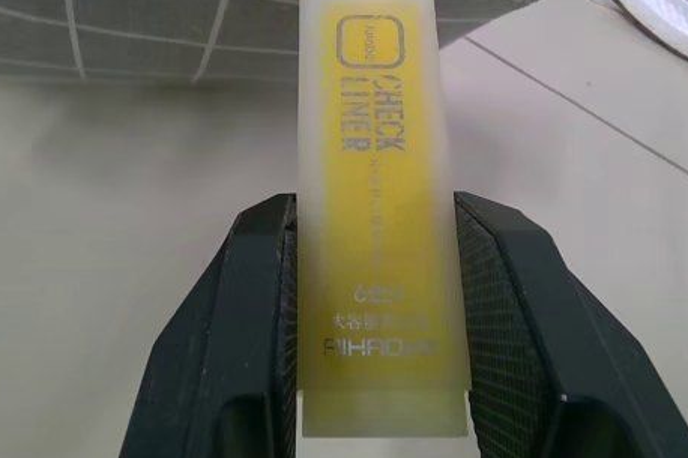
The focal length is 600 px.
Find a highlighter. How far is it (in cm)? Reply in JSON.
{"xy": [382, 329], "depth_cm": 8.2}
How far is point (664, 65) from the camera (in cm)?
32.3
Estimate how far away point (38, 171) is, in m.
0.20
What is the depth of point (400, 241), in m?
0.09
